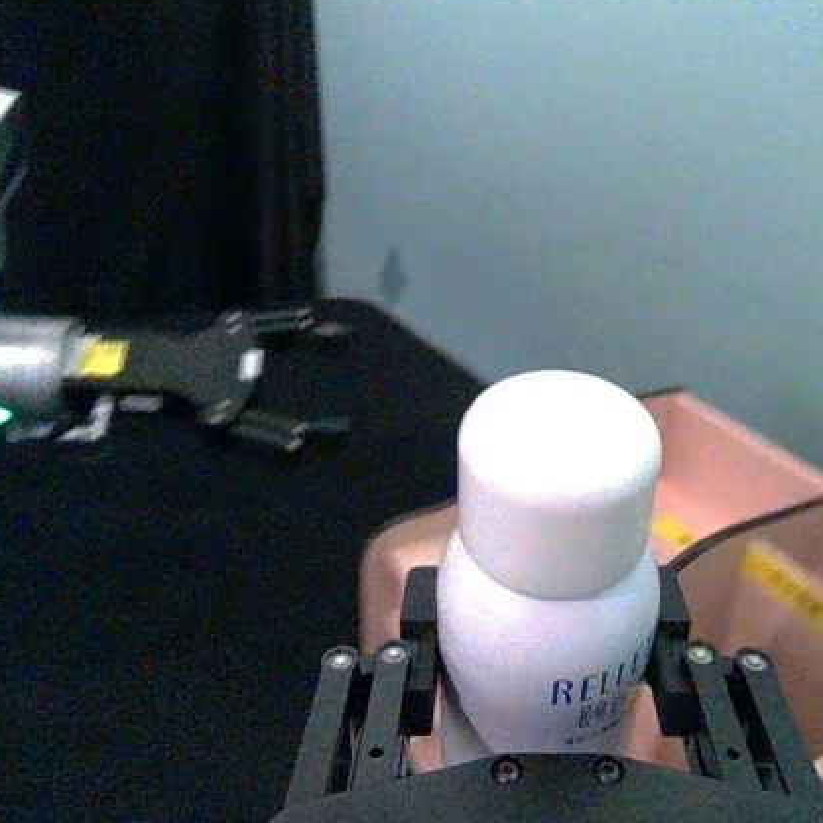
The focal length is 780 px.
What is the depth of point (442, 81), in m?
0.742
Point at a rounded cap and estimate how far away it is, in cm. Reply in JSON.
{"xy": [560, 453], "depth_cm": 11.9}
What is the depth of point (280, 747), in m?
0.358
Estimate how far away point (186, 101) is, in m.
0.918
